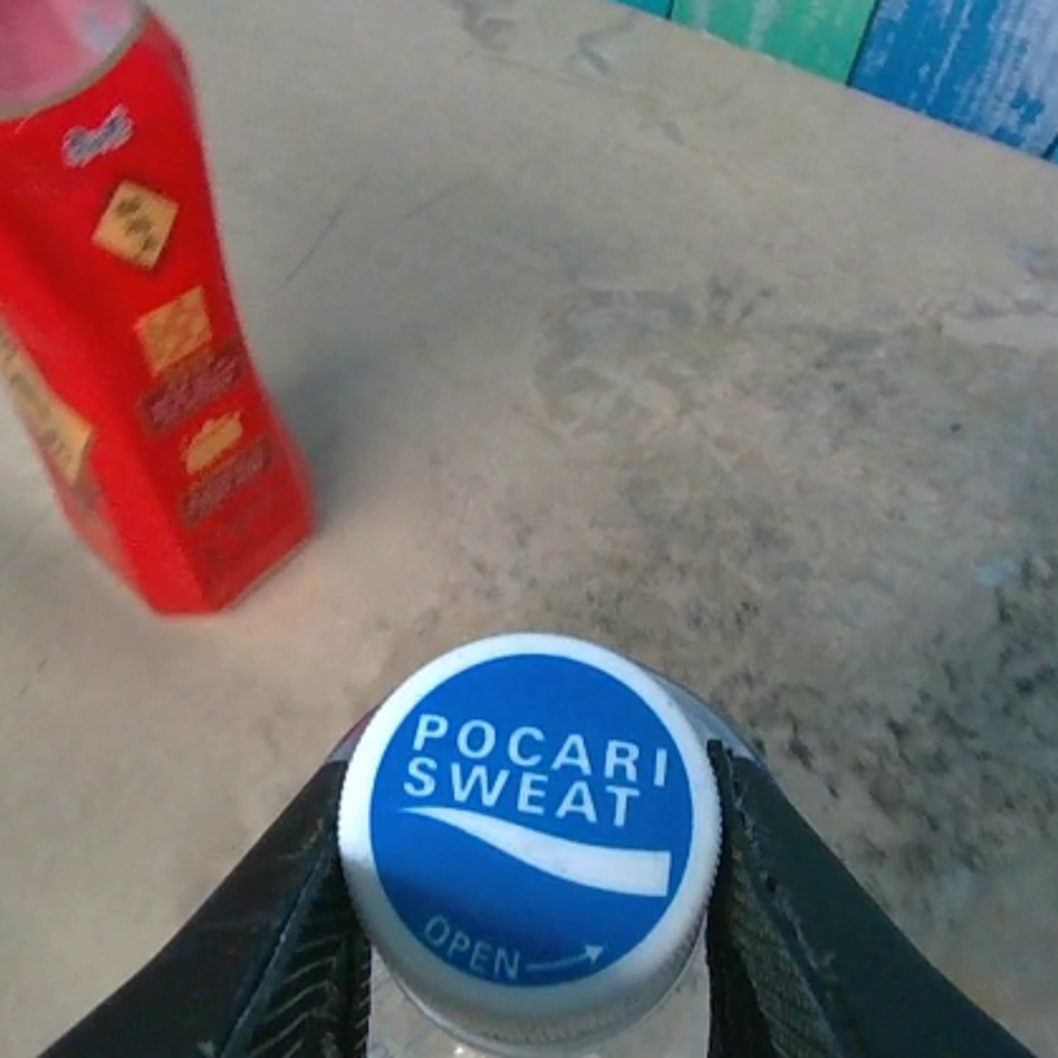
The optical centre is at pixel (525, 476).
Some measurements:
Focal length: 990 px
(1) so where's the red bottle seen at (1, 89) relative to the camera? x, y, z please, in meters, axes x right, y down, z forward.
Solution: (-0.083, -0.061, 0.155)
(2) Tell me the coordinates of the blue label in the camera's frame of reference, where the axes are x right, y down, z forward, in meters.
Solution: (0.001, 0.026, 0.079)
